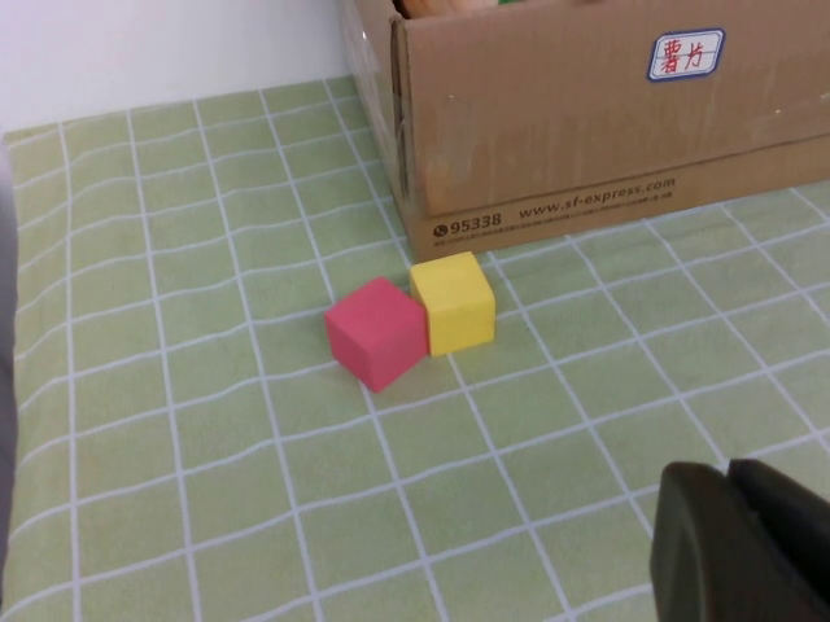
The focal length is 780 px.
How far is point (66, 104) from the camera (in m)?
0.58
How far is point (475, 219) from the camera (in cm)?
44.5
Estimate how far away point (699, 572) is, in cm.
8.6
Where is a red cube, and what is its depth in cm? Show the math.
Pixel: (376, 327)
Opposite edges: (348, 295), (408, 368)
Size in the image = √((408 − 348)² + (368 − 295)²) = 94 px
Actual size ≈ 5.0 cm
Distance from the camera = focal length × actual size ÷ size in the image = 780 × 5.0 ÷ 94 = 41.5 cm
